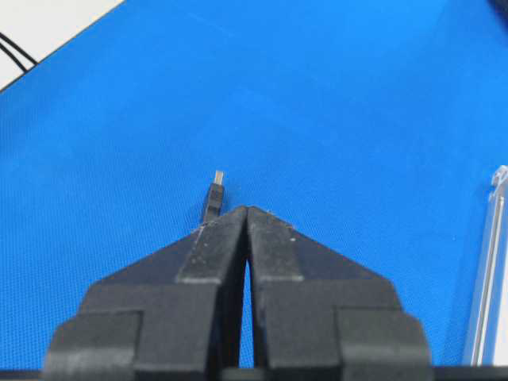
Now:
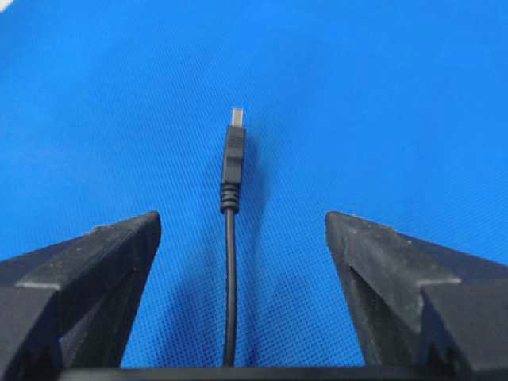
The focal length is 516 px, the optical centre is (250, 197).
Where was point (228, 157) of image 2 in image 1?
[210, 206]
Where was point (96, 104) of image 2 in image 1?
[109, 150]
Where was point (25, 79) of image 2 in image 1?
[54, 122]
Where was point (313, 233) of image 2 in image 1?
hidden
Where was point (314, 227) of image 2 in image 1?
hidden
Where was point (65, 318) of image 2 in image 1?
on the gripper
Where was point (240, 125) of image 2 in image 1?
[220, 183]
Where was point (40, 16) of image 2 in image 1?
[70, 73]
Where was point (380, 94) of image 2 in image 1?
[324, 175]
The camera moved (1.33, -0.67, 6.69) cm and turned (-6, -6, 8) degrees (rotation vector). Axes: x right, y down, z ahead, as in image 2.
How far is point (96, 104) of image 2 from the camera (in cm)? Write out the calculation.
Match in image 1: (109, 150)
Lens distortion: small
Corrected for the turn = (109, 150) rotated by (6, 6, -8) degrees = (155, 113)
Disparity in x = 155 − 96 = 59 px
Pixels from centre = 155 − 250 = -95 px
Depth = (focal length × move right − pixels from centre × move ahead) ÷ disparity = (516 × 1.33 − (-95) × 6.69) ÷ 59 = (686.28 − (-635.55)) ÷ 59 = 1321.83 ÷ 59 = 22.4 cm
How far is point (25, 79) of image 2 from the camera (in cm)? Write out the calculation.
Match in image 1: (54, 122)
Lens distortion: small
Corrected for the turn = (54, 122) rotated by (6, 6, -8) degrees = (99, 94)
Disparity in x = 99 − 25 = 74 px
Pixels from centre = 99 − 250 = -151 px
Depth = (focal length × move right − pixels from centre × move ahead) ÷ disparity = (516 × 1.33 − (-151) × 6.69) ÷ 74 = (686.28 − (-1010.19)) ÷ 74 = 1696.47 ÷ 74 = 22.9 cm
